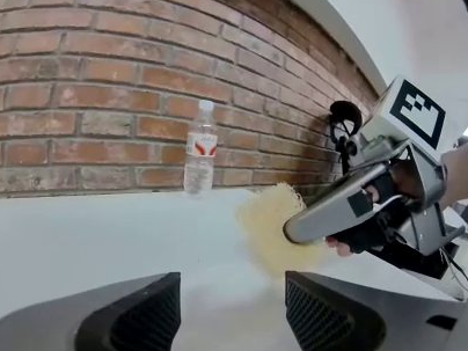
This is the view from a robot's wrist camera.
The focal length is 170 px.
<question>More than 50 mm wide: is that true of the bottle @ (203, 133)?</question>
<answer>Yes.</answer>
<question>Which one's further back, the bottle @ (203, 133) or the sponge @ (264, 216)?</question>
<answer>bottle</answer>
